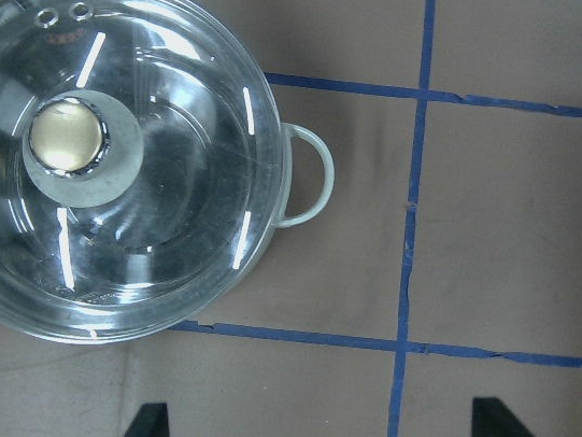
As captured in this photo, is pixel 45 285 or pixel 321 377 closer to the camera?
pixel 45 285

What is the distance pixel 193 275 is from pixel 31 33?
0.659ft

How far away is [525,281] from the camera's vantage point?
0.469 meters

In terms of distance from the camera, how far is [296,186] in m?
0.463

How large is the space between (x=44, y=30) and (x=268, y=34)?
199 mm

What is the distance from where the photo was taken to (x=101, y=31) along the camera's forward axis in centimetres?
35.7

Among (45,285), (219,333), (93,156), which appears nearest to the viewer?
(93,156)

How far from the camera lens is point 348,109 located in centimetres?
47.0

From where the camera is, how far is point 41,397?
43.6cm

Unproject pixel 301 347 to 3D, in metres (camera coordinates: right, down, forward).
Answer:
(0.010, 0.117, 0.453)

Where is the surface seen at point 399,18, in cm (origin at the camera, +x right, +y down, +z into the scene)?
(10.2, -18.7, 47.7)

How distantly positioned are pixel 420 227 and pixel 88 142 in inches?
12.14

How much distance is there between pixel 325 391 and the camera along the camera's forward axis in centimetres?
45.1

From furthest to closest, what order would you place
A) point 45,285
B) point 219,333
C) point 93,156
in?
point 219,333 > point 45,285 > point 93,156

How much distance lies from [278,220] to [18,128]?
0.212 m

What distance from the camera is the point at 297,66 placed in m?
0.469

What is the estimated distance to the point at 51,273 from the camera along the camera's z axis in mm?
368

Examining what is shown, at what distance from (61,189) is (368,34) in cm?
32.1

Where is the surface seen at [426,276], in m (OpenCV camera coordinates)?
(0.125, 0.053, 0.464)

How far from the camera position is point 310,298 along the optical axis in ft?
1.498

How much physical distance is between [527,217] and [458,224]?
0.216 ft

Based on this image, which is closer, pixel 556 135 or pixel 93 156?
pixel 93 156
